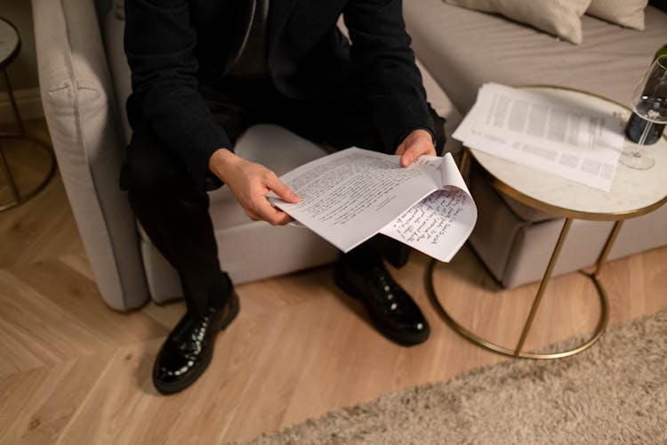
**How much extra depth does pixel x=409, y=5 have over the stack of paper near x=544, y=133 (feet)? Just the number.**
1.7

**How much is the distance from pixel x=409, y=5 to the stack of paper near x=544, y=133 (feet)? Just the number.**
2.2

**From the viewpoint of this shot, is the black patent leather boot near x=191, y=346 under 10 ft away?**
Yes.

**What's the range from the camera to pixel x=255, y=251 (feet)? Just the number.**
6.5

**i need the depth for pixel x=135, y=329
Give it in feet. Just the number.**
6.6

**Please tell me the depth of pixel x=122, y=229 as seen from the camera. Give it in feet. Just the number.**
6.2

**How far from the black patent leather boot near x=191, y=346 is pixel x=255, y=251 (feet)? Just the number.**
0.8

